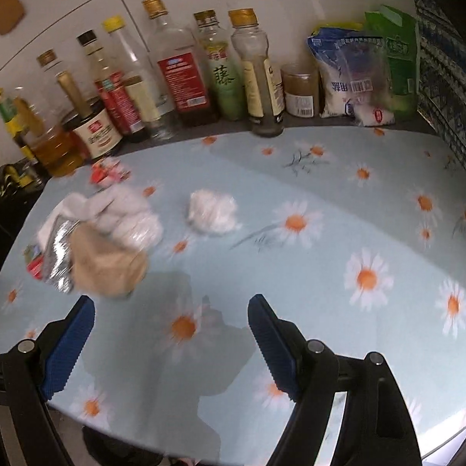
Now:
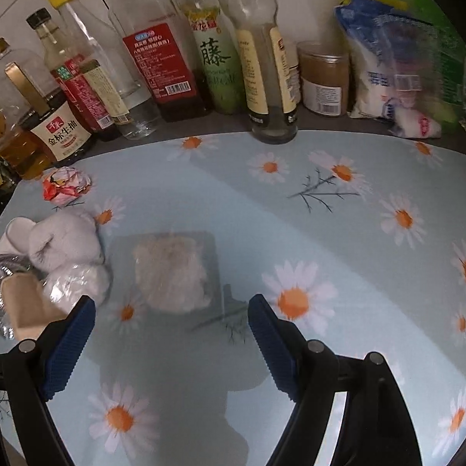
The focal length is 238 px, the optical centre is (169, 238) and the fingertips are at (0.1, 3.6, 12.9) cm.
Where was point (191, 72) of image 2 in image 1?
[207, 90]
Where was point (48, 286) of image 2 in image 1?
[113, 235]
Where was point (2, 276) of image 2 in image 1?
[66, 232]
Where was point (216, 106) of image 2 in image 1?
[223, 115]
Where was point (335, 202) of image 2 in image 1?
[313, 168]
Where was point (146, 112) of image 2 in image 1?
[170, 120]
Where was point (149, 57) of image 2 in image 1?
[177, 77]
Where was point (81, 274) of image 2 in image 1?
[147, 217]
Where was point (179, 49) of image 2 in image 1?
[199, 72]
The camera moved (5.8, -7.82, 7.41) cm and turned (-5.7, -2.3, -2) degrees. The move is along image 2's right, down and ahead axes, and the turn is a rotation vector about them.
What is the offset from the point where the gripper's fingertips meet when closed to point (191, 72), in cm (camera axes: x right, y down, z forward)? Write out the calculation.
Match in image 1: (207, 90)
Lens distortion: too large to triangulate
Depth ≈ 23.8 cm
Right of the camera ≈ 2.8 cm
Down from the camera ≈ -20.3 cm
From the fingertips = (right, down, depth) − fingertips = (2.8, -20.3, 23.8) − (0.1, 3.6, 12.9) = (2.7, -23.9, 10.9) cm
Would closing now pinch that exact spot? no
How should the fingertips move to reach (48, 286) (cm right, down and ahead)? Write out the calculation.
Match in image 1: (113, 235)
Lens distortion: too large to triangulate
Depth ≈ 18.1 cm
Right of the camera ≈ -10.2 cm
Down from the camera ≈ 4.1 cm
From the fingertips = (right, down, depth) − fingertips = (-10.2, 4.1, 18.1) − (0.1, 3.6, 12.9) = (-10.3, 0.5, 5.2) cm
Would closing now pinch that exact spot? no
